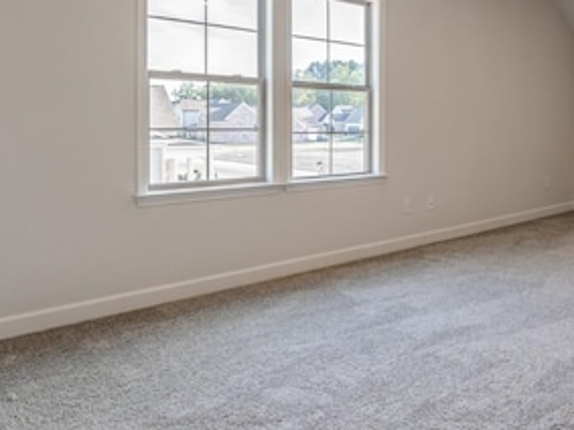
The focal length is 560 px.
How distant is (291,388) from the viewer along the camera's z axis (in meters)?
2.62

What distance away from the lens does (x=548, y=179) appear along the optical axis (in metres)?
6.35

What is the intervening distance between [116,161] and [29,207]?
1.65 feet

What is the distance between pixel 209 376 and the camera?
2.78 meters

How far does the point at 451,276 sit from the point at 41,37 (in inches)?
121

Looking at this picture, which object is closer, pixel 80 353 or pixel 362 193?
pixel 80 353

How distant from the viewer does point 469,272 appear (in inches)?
166

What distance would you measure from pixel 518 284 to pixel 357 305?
4.00 ft

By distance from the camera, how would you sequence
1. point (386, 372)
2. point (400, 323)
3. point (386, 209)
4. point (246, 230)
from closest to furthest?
point (386, 372), point (400, 323), point (246, 230), point (386, 209)

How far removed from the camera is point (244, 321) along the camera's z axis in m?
3.42

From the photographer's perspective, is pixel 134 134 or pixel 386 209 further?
pixel 386 209

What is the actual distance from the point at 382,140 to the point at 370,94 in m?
0.42

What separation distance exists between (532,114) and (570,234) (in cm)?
149

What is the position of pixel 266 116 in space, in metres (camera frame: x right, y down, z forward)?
(-0.13, -0.73, 4.06)

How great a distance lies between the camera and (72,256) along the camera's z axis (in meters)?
3.46

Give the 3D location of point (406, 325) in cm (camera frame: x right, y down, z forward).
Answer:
(71, 62, 325)

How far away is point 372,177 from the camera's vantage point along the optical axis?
183 inches

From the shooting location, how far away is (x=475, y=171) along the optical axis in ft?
17.9

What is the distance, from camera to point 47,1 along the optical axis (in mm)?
3156

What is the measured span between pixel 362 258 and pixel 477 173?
175 cm

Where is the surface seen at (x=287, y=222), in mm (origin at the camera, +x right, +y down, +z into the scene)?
(29, 35, 4230)

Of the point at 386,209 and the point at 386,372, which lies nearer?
the point at 386,372

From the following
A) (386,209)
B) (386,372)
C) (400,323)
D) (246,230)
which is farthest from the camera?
(386,209)
